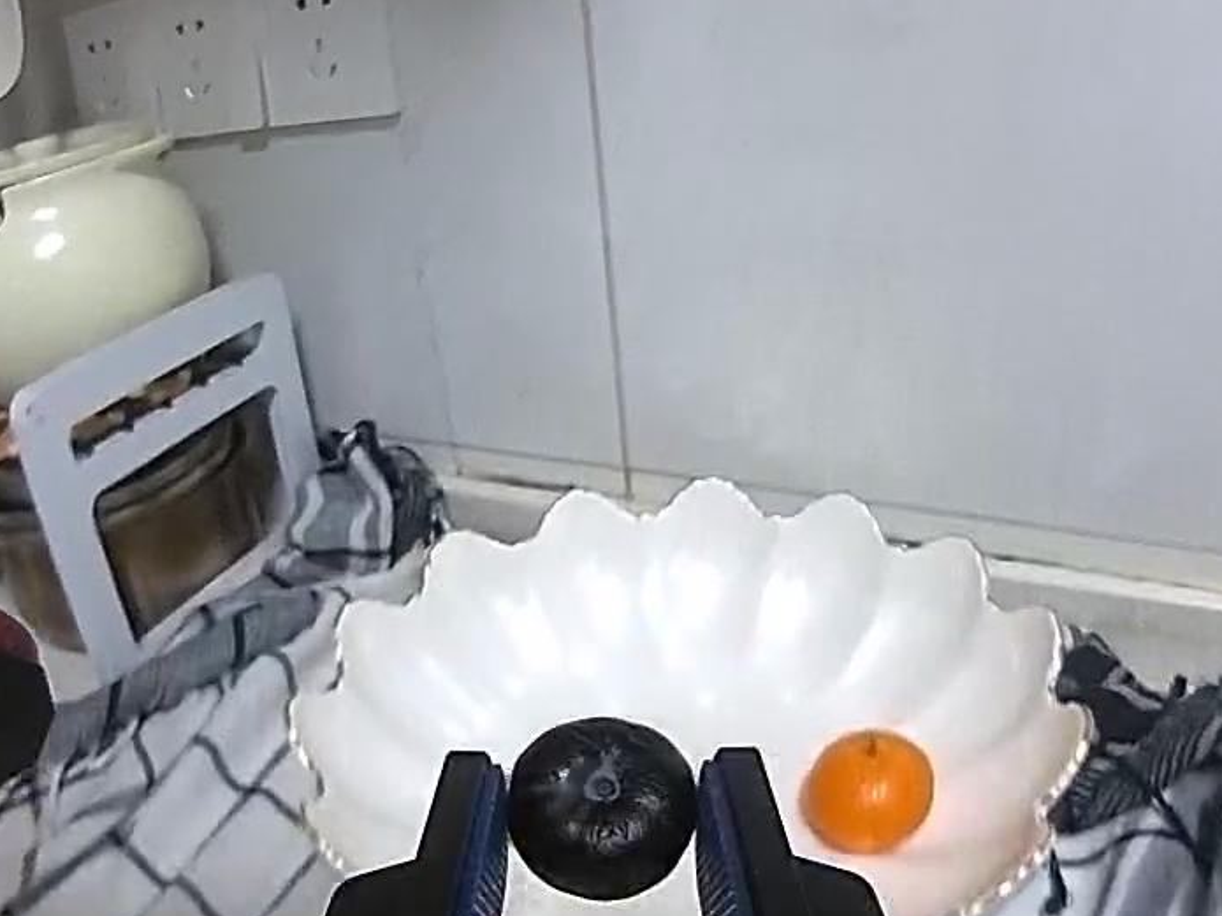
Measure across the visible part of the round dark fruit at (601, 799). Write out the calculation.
True size ≈ 2.2 cm
Opposite edges: (601, 718), (601, 899)
Apparent size = 899 - 718 = 181 px
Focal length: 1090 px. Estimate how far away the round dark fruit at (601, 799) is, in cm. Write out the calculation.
Distance from the camera = focal length × true size / apparent size = 1090 × 2.2 / 181 = 13.2 cm
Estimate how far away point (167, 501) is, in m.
0.520
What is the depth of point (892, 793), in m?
0.359
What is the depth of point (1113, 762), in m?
0.377
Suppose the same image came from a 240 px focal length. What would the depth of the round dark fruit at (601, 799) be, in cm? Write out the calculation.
Distance from the camera = focal length × true size / apparent size = 240 × 2.2 / 181 = 2.9 cm
